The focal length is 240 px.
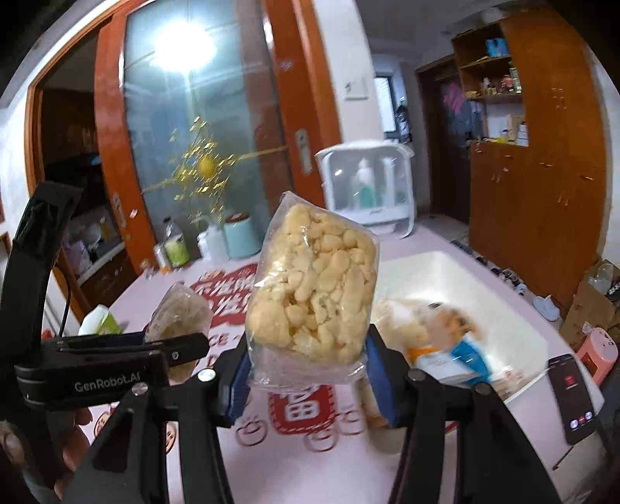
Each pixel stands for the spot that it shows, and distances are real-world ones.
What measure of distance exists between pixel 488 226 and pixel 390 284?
1.949 m

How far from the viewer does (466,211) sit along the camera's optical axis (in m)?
2.496

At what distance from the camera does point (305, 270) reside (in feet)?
0.349

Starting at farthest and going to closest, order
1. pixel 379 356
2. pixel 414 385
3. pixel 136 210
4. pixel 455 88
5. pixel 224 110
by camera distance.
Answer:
pixel 455 88, pixel 136 210, pixel 224 110, pixel 379 356, pixel 414 385

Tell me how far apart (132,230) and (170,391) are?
102.6 centimetres

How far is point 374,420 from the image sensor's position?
8.08 inches

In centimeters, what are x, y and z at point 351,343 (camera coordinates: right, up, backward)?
(1.8, -3.4, -10.2)

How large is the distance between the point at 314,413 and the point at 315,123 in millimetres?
803

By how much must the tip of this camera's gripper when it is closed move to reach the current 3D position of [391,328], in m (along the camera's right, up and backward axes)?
(0.123, -0.057, -0.212)

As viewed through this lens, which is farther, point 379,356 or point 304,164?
point 304,164

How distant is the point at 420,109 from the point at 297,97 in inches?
111.54

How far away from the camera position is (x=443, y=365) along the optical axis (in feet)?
0.674

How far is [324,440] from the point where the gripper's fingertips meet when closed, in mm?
204

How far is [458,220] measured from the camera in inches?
106.69

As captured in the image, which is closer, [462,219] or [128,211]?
[128,211]

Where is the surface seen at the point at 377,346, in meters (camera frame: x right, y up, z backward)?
(0.029, -0.035, -0.097)

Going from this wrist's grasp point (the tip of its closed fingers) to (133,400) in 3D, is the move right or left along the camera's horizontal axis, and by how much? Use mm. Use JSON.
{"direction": "left", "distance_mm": 63}

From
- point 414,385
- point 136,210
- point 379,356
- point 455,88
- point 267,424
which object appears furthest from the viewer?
point 455,88

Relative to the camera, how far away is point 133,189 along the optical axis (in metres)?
0.708

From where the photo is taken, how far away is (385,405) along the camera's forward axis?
7.1 cm

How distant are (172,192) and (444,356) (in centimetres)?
95.1

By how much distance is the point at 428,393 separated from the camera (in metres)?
0.063

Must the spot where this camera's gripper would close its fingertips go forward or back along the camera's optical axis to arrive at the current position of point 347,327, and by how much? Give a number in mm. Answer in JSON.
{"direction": "back", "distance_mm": 25}

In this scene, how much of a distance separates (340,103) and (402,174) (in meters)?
0.334

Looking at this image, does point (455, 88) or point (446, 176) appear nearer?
point (455, 88)

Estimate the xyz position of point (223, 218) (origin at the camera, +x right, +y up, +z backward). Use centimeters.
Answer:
(-32.6, 18.5, -83.5)

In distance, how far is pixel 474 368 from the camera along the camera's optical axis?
220 mm
